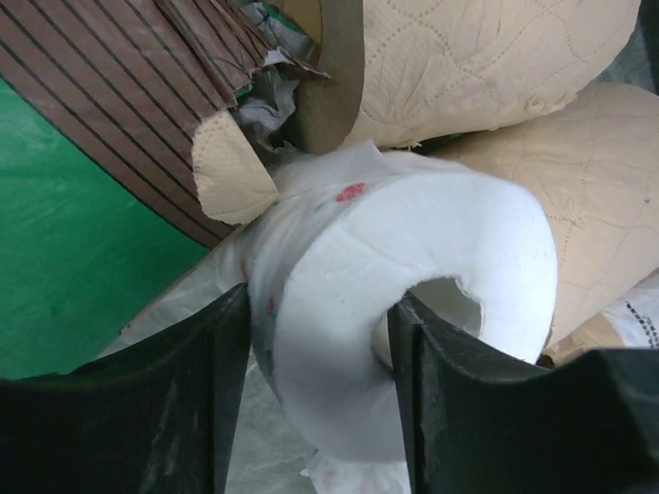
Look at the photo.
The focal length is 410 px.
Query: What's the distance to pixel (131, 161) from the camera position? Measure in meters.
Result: roughly 0.095 m
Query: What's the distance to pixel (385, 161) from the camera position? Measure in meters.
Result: roughly 0.122 m
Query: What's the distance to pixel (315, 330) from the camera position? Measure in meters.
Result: roughly 0.111 m
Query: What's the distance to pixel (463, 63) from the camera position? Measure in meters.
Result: roughly 0.122 m
